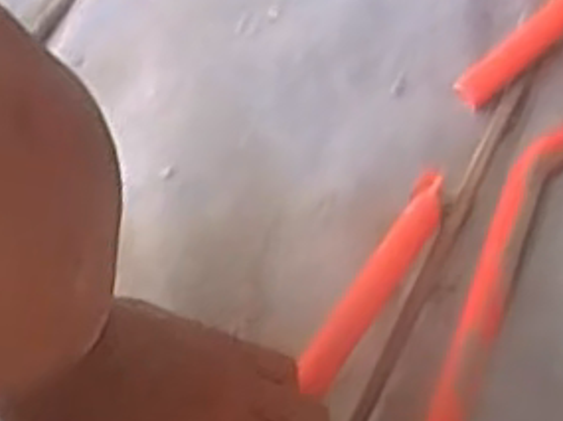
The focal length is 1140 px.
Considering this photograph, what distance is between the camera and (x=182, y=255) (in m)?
0.678

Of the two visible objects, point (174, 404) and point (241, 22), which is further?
point (241, 22)

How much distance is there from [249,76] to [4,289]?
0.528 m

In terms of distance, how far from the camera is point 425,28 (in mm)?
743

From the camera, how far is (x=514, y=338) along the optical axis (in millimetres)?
612

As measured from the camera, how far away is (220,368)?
49.3cm

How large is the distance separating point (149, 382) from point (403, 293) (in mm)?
211

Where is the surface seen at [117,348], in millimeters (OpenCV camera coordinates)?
(-68, 58, 483)

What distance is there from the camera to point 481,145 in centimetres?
69.2

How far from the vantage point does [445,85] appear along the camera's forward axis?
0.714 meters

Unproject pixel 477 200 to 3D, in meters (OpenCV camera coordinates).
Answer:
(0.117, -0.006, 0.677)

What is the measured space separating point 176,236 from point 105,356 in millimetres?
206

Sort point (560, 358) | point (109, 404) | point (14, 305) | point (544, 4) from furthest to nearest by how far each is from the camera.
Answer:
point (544, 4) → point (560, 358) → point (109, 404) → point (14, 305)

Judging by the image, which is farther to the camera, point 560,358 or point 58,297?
point 560,358

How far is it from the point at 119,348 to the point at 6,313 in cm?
25.7

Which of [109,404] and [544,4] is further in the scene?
[544,4]

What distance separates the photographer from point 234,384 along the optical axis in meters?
0.491

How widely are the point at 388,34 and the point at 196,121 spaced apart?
0.138 meters

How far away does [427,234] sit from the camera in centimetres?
65.7

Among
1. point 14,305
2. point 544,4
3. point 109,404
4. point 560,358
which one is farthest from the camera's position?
point 544,4

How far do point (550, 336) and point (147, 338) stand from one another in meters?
0.236

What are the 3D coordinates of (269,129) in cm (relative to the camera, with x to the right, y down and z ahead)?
(-0.7, -5.0, 71.8)

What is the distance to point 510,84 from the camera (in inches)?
27.87
